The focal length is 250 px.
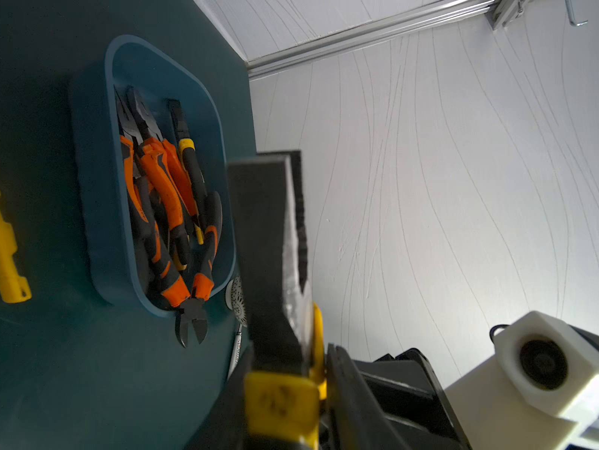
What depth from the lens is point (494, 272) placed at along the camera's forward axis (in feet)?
1.778

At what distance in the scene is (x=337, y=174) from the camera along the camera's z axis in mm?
614

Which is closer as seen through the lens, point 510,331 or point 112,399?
point 510,331

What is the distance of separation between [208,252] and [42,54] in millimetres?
210

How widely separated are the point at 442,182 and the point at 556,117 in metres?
0.235

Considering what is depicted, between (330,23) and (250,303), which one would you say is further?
(330,23)

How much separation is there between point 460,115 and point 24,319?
71.5cm

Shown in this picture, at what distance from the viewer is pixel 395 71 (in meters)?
0.570

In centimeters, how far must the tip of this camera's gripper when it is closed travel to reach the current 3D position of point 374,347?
59.5

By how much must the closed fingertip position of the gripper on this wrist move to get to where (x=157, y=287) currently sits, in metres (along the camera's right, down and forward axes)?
(-0.127, 0.005, 0.131)

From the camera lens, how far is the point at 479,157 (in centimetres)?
53.8

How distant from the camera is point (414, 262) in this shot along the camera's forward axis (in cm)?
58.1

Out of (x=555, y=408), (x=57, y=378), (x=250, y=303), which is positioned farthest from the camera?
(x=57, y=378)

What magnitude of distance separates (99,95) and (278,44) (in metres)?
0.511

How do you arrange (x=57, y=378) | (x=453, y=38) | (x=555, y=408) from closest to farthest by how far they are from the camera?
(x=555, y=408), (x=57, y=378), (x=453, y=38)

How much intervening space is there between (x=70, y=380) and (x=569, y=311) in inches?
31.17

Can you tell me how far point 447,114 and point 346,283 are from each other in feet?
1.386

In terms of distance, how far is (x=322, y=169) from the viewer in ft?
2.042

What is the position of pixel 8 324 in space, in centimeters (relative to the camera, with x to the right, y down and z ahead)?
(-20.1, 6.4, 17.3)

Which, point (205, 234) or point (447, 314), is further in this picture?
point (447, 314)

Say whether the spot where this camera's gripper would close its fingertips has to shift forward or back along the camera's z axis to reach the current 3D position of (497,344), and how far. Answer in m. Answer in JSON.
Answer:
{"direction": "forward", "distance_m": 0.047}

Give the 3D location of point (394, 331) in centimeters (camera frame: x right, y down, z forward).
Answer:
(22.3, 23.2, 60.1)

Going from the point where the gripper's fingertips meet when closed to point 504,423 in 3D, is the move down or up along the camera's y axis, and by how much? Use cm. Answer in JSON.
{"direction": "down", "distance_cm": 4.7}

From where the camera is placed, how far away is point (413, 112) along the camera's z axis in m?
0.565

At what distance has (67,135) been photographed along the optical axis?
0.712 ft

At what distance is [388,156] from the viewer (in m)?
0.582

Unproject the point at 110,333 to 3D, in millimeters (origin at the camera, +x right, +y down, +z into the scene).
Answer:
(-180, 96, 239)
